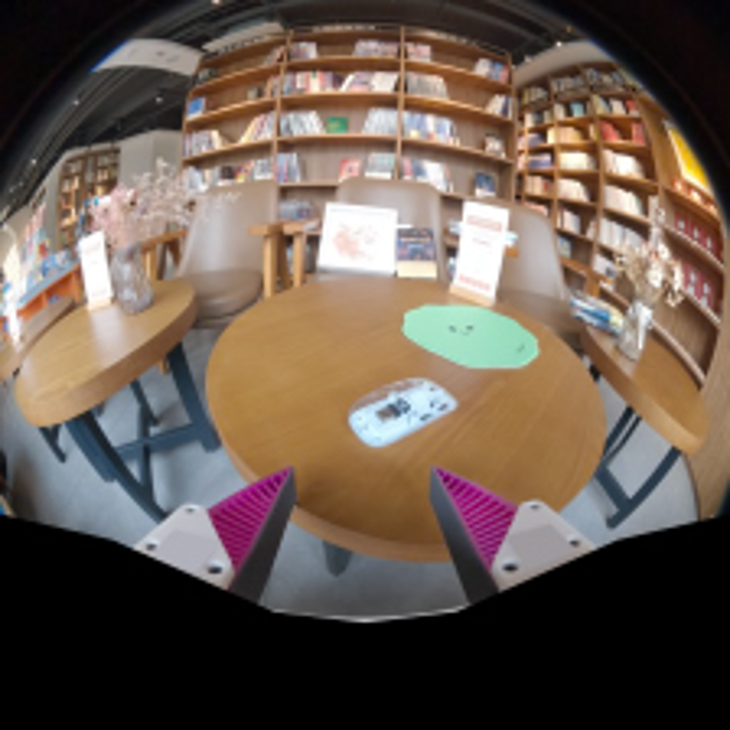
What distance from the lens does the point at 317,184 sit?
1.733 metres

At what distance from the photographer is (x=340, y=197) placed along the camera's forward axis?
106.9 centimetres

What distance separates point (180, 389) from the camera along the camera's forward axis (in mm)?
656

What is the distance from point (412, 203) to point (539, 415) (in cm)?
108.0

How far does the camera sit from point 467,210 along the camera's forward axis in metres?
0.518

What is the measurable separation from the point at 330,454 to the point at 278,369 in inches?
5.59

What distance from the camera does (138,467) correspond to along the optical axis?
22.65 inches

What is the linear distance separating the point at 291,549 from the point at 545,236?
5.261 ft

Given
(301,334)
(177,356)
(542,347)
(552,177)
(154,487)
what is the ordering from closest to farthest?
(301,334) → (542,347) → (177,356) → (154,487) → (552,177)

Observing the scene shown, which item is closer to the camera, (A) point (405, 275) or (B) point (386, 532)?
(B) point (386, 532)

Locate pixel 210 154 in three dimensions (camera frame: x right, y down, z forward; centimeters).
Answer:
(-124.9, -168.4, 153.7)

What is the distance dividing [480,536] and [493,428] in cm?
20.7

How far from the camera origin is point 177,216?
0.398m

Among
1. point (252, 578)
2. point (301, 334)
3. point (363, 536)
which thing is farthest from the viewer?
point (301, 334)

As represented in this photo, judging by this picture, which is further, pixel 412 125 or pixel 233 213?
pixel 412 125

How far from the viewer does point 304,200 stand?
199.8cm

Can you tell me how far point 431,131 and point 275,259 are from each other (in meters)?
1.554

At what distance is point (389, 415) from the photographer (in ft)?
0.852

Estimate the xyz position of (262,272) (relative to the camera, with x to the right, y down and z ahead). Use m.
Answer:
(-0.443, -0.395, 1.128)

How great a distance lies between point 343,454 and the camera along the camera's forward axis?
23.7cm

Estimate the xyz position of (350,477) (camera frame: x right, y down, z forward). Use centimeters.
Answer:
(-1.2, 9.1, 21.8)

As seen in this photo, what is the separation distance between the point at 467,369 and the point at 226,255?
1160 millimetres

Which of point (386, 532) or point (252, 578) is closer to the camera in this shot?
point (252, 578)
